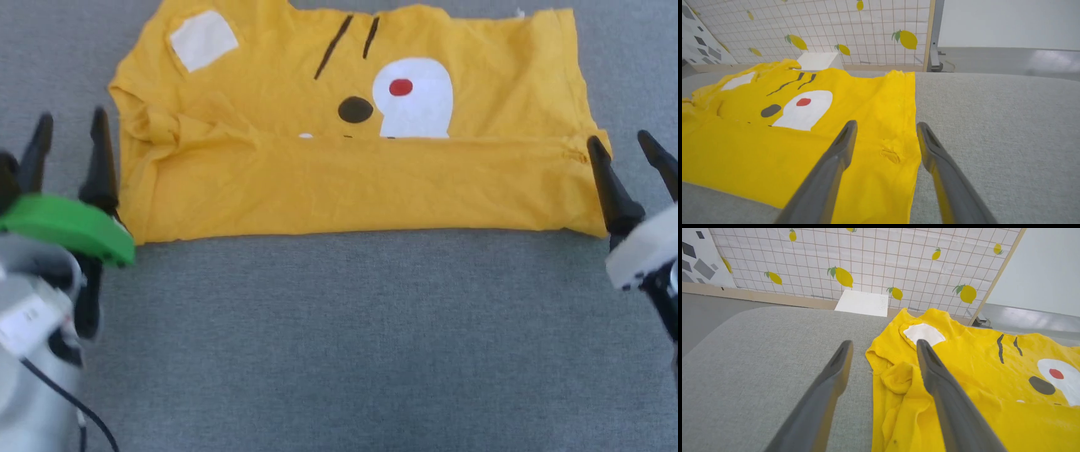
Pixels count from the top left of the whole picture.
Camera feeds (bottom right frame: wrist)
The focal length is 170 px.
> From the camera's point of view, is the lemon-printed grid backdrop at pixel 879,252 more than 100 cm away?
Nope
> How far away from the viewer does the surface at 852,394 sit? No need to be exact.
20 cm
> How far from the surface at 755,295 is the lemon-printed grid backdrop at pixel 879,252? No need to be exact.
71 cm
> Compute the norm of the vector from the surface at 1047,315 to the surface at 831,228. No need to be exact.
133 cm
